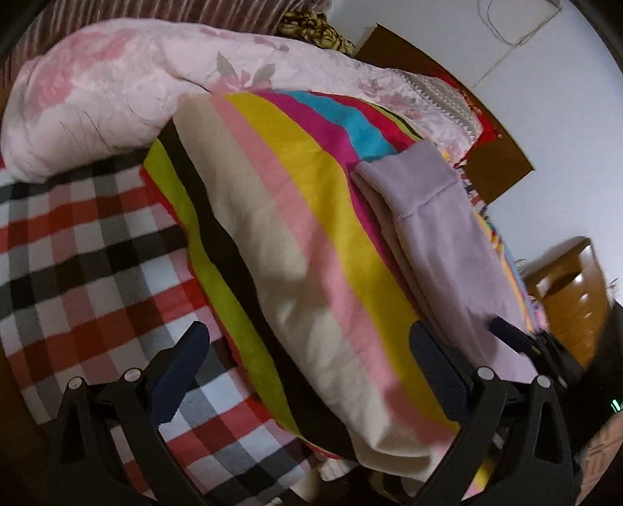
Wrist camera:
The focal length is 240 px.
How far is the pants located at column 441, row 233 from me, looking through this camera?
20.4 centimeters.
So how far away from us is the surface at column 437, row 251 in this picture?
19.0 centimeters.
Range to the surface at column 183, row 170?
24.0 centimeters.
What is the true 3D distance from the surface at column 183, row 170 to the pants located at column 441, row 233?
28.1 centimeters.
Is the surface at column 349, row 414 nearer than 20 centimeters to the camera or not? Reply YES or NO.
YES.
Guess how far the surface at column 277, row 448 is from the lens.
22.1 centimeters.
